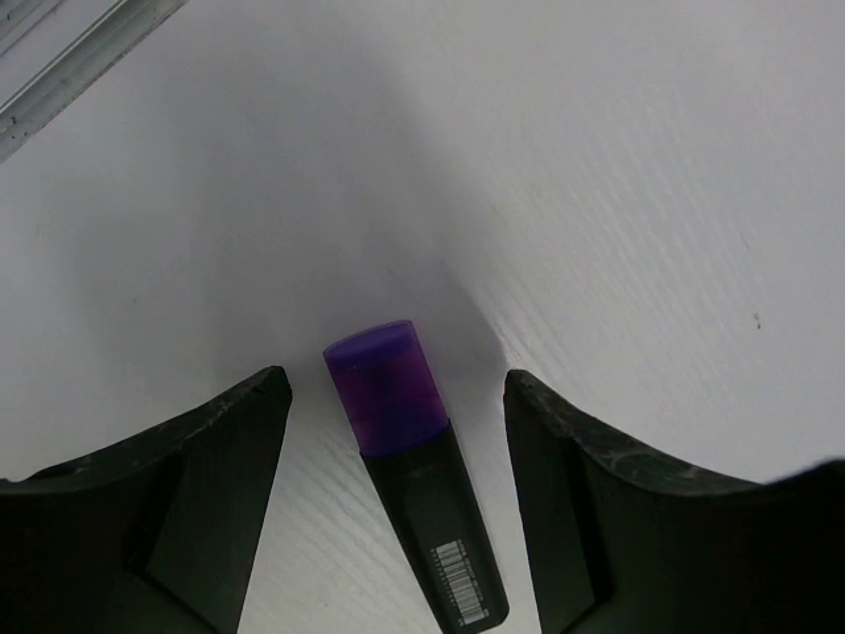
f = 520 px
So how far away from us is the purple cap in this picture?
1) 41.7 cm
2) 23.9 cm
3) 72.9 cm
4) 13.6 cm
4)
